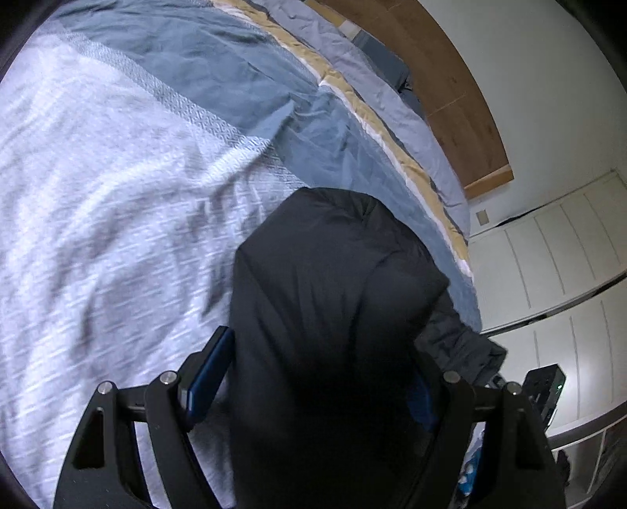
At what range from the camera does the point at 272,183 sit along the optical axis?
0.189m

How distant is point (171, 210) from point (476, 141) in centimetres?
145.2

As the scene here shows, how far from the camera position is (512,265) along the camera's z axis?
4.242 ft

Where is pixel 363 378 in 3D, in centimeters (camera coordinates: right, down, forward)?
(2.4, 5.2, 9.8)

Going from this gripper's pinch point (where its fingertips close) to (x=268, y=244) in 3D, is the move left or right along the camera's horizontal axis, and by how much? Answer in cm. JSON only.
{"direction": "left", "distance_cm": 2.2}

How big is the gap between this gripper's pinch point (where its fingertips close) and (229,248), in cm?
6.7

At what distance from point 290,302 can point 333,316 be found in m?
0.022

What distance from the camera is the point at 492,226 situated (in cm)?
152.2

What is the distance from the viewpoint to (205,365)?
0.081m

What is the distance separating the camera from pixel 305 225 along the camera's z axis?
12.6 centimetres

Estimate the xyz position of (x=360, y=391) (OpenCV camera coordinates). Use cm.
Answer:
(2.4, 6.2, 10.3)

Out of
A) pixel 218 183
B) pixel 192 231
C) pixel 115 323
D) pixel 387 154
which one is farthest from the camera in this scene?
pixel 387 154

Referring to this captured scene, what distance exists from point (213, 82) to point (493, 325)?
1.834 meters

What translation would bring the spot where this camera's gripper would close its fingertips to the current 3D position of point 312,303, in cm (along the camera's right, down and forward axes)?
(0.1, -1.7, -2.6)

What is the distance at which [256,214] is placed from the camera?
0.166 metres

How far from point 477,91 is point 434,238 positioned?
0.940m

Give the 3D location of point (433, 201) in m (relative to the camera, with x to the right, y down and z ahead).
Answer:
(0.434, -0.217, 0.745)

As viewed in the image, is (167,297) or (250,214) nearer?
(167,297)

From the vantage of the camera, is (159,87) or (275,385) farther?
(159,87)

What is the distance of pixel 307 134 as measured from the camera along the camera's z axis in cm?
25.8

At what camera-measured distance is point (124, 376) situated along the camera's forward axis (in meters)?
0.076

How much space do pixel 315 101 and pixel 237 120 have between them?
7.72 inches

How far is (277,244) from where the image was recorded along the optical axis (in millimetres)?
124

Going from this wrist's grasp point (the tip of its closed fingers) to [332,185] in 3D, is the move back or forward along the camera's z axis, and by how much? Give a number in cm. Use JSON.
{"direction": "forward", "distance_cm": 12.4}

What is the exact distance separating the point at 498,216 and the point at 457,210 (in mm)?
927

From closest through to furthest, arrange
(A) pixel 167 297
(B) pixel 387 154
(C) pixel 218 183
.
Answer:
1. (A) pixel 167 297
2. (C) pixel 218 183
3. (B) pixel 387 154
